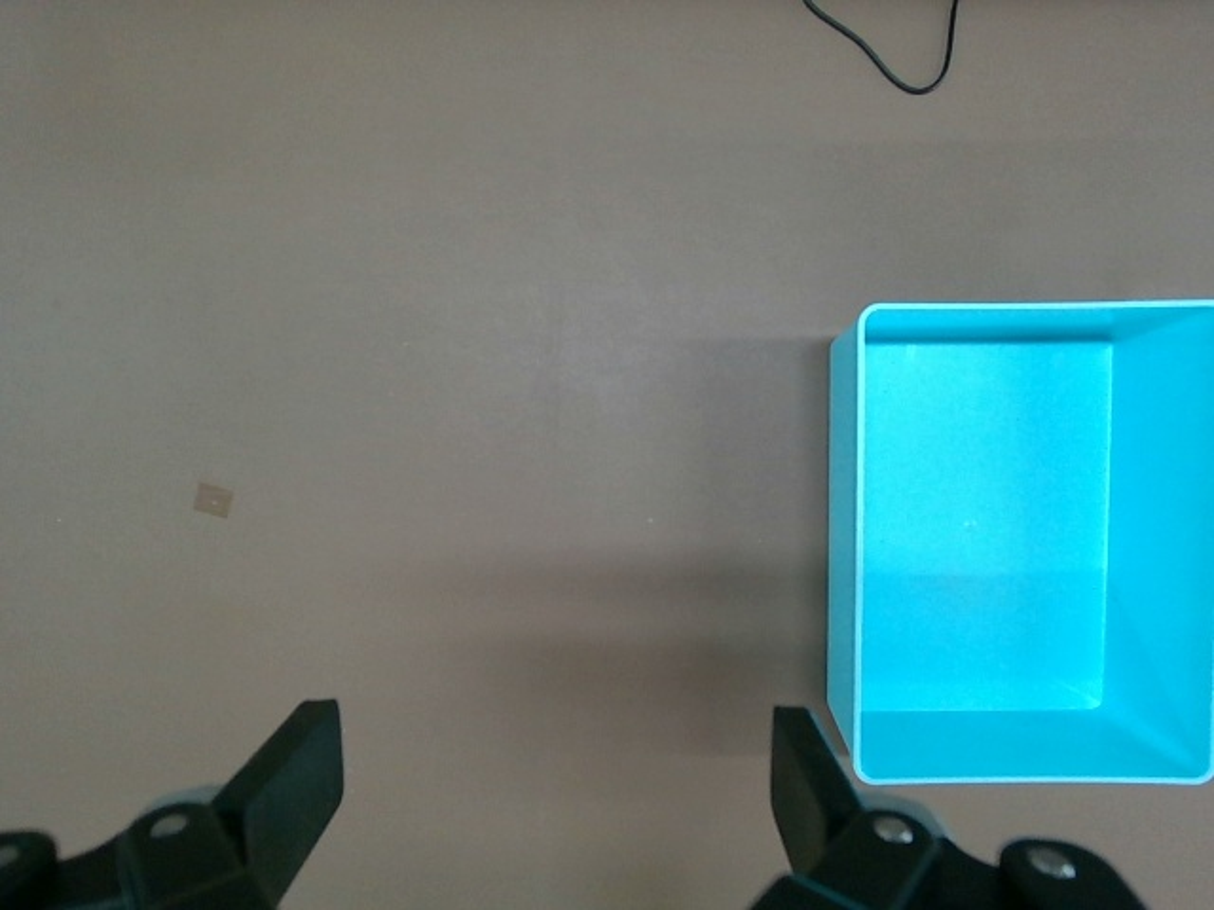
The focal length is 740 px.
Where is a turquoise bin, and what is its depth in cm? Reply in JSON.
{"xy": [845, 569], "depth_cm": 51.9}
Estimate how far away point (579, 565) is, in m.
0.59
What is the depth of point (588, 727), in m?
0.59
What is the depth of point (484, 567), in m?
0.59
